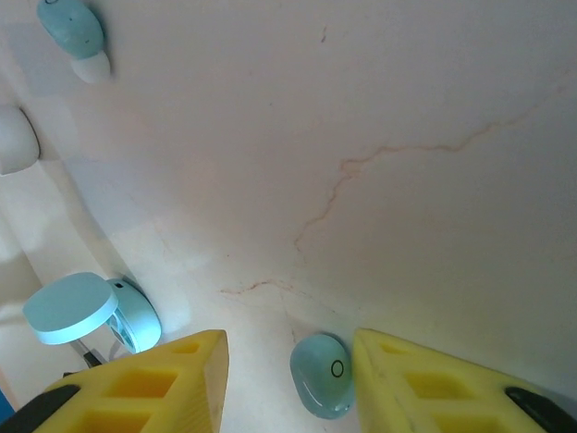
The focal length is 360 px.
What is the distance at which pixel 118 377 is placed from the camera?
6.8 cm

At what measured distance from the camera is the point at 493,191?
0.180 ft

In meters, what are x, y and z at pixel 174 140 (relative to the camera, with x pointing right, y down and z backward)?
(-0.036, -0.024, -0.114)

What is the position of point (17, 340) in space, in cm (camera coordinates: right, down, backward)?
(-49.8, 22.7, -65.6)

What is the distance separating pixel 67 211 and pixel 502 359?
0.283 metres

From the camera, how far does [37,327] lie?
0.574 ft

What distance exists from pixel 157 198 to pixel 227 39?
78mm

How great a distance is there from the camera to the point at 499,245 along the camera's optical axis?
0.188 feet

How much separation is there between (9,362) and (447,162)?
84.5cm

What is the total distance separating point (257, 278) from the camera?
114mm

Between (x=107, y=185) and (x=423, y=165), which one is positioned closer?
(x=423, y=165)

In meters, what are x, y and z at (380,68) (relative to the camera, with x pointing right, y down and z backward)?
(0.015, -0.024, -0.059)

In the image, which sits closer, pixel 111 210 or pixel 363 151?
pixel 363 151

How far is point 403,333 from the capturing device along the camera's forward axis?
8.0cm

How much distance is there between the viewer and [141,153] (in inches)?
5.31

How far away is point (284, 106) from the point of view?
77mm

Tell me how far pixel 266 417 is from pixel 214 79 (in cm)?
13.8

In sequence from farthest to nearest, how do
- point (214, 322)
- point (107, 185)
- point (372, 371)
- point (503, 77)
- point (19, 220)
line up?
point (19, 220)
point (107, 185)
point (214, 322)
point (372, 371)
point (503, 77)

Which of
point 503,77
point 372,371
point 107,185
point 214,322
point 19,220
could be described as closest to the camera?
point 503,77

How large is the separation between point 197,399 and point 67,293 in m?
0.165

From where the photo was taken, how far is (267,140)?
85 mm

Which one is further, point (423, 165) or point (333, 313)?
point (333, 313)

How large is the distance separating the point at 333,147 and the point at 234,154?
33 millimetres
